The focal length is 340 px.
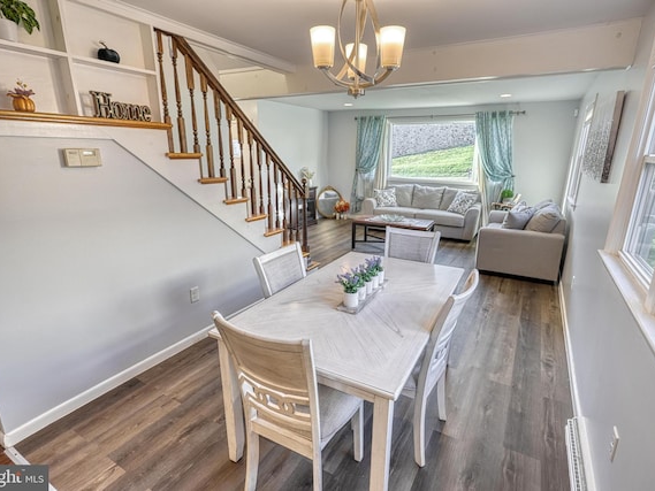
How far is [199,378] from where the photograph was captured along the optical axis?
7.55 feet

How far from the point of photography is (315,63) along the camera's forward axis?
171 cm

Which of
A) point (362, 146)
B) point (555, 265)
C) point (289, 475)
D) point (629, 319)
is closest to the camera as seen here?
point (629, 319)

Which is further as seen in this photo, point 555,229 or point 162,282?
point 555,229

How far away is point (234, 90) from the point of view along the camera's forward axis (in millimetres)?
4339

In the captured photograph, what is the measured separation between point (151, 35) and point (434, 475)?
123 inches

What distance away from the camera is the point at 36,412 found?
1878mm

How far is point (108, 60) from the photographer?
6.86ft

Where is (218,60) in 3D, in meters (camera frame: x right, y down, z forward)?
(-1.25, -2.13, 3.92)

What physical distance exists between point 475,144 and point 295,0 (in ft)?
17.7

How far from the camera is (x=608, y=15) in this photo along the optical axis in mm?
2185

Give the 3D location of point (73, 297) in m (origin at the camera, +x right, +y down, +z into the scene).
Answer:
(-1.43, 0.29, 1.95)

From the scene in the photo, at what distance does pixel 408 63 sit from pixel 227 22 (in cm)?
158

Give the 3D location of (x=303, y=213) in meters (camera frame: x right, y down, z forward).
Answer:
(-0.27, -0.37, 3.92)

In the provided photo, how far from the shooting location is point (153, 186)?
7.39 ft

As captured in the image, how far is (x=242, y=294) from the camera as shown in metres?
3.07

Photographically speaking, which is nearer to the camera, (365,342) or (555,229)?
(365,342)

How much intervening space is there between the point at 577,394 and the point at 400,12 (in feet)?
8.57

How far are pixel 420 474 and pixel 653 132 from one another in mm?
2085

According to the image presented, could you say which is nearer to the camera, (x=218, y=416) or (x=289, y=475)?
(x=289, y=475)

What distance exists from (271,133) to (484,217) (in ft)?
14.0

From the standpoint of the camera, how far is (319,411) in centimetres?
130

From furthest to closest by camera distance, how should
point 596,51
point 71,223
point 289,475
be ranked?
point 596,51 → point 71,223 → point 289,475
